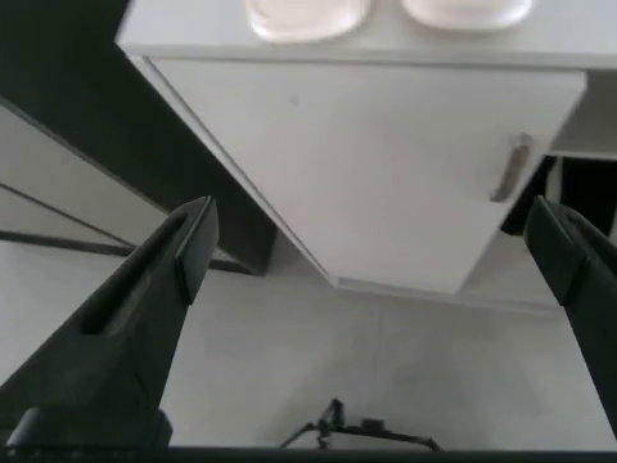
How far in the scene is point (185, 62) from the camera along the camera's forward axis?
1.097 ft

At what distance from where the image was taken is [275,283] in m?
1.04

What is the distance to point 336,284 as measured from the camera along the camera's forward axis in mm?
970

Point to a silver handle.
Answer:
(512, 167)

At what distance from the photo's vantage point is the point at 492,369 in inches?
34.05

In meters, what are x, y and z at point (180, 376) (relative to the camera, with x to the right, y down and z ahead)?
(-0.305, 0.349, 1.043)

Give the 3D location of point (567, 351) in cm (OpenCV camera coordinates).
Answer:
(54.5, 25.3, 83.0)

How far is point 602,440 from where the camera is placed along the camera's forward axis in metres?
0.78

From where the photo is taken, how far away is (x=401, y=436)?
85.9cm

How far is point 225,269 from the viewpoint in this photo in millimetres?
1057

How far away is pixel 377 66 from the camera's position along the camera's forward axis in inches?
11.41
